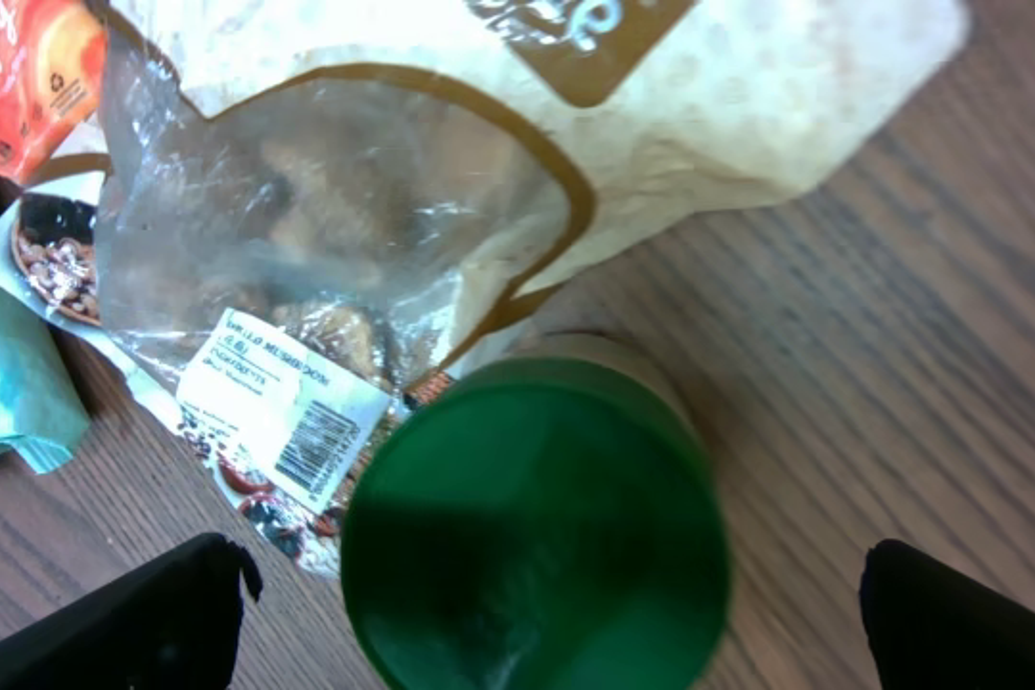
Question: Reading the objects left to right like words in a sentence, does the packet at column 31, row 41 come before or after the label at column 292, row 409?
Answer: before

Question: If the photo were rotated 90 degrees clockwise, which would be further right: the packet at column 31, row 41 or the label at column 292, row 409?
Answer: the packet

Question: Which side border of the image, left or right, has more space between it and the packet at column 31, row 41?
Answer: right

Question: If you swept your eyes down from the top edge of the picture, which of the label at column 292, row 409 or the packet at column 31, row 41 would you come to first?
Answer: the packet

